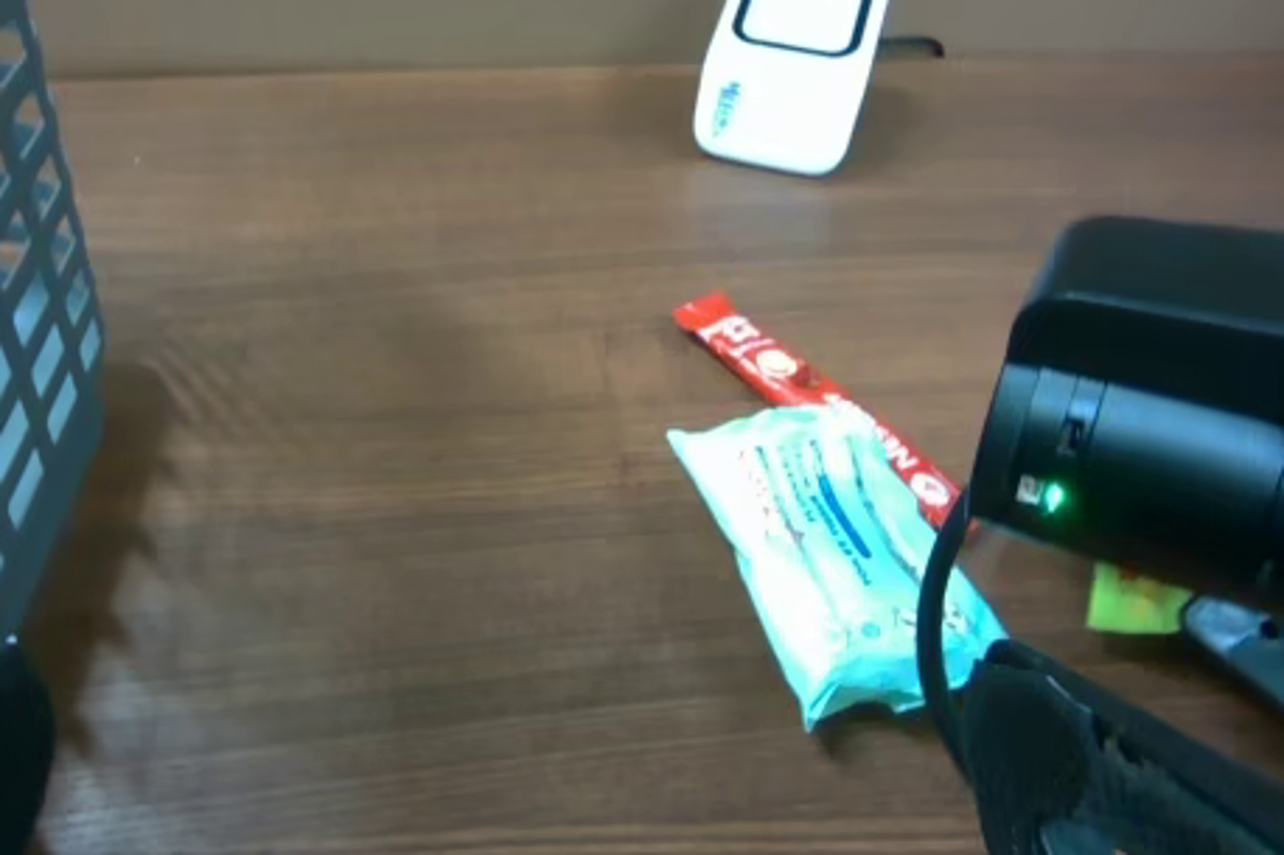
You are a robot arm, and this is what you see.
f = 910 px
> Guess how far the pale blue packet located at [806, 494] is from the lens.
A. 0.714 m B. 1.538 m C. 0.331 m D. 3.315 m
C.
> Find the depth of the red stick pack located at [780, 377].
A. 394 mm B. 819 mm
A.
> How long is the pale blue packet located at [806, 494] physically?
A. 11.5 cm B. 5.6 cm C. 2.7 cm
A.
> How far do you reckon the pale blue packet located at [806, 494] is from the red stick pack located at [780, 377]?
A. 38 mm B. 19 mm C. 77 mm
C.
